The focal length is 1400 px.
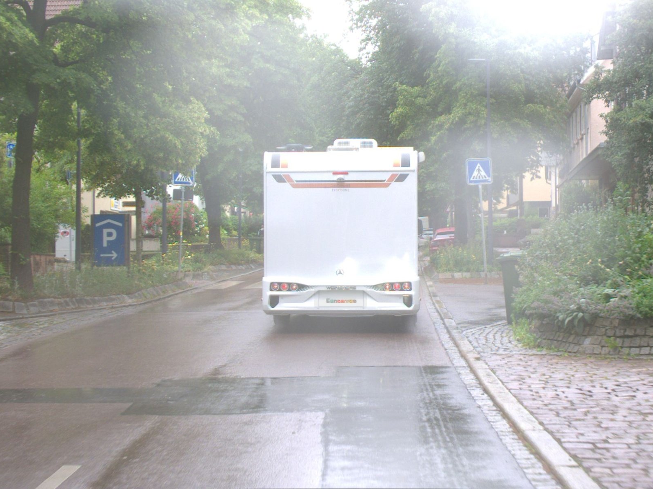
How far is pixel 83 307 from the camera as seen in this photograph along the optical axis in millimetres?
26502

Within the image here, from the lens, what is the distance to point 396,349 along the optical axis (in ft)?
63.7

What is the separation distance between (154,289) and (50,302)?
5.88 meters

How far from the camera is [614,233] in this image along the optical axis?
56.6 ft

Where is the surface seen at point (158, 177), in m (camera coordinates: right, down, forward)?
(-4.18, -1.66, 34.86)

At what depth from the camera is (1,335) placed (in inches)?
808

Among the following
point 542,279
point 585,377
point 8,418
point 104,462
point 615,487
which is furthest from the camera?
point 542,279

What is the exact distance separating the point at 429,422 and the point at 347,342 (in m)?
1.59

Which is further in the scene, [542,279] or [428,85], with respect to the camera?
[428,85]

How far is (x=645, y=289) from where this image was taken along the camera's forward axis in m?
16.0

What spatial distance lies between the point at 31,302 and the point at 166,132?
10.4 meters

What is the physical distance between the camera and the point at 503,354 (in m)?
16.2

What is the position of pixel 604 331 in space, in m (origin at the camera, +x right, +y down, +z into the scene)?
(3.12, 0.97, 15.63)

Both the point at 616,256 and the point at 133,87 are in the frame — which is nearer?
the point at 616,256

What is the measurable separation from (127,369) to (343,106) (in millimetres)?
33110

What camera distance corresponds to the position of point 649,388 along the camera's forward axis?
1249 centimetres

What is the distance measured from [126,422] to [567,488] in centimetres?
427

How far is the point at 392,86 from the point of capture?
154 feet

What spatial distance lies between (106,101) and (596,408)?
19.9 metres

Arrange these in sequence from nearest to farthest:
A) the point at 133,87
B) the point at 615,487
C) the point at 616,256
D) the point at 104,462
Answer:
1. the point at 615,487
2. the point at 104,462
3. the point at 616,256
4. the point at 133,87

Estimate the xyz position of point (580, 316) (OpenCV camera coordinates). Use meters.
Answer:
(2.86, 0.81, 15.75)

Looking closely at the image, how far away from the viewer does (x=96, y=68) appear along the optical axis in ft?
89.2

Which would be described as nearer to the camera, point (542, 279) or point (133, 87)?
point (542, 279)
